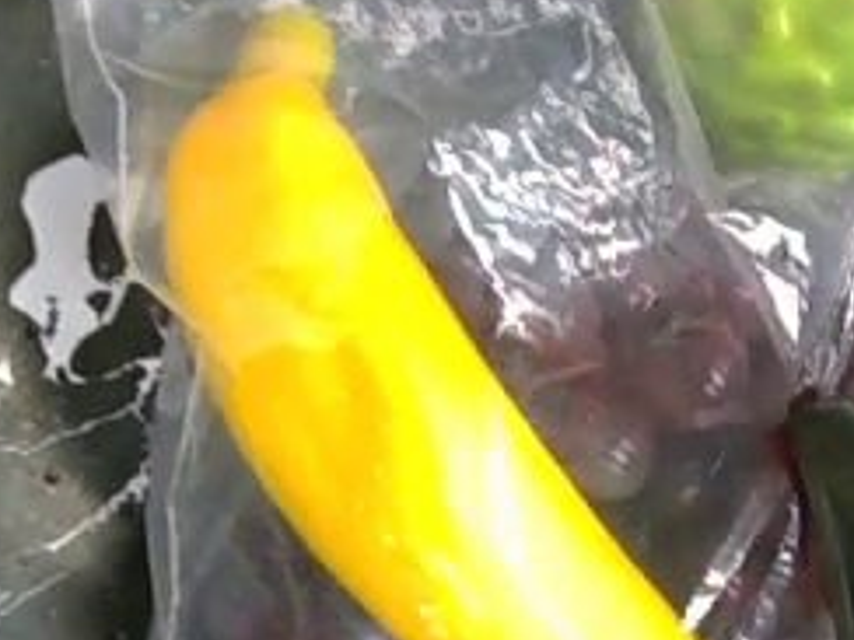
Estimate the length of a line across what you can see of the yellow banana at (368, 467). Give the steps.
Actual span ≈ 3.8 cm
Edges: (285, 519), (503, 386)
Span in pixels = √((503 − 285)² + (519 − 386)²) = 255 px
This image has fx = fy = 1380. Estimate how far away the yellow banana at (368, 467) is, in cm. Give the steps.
Depth = focal length × actual span / span in pixels = 1380 × 3.8 / 255 = 20.6 cm
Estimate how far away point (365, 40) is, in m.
0.212
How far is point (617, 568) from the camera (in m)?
0.218
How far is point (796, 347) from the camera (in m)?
0.231
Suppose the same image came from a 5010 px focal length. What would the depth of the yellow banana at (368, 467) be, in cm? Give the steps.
Depth = focal length × actual span / span in pixels = 5010 × 3.8 / 255 = 74.7 cm
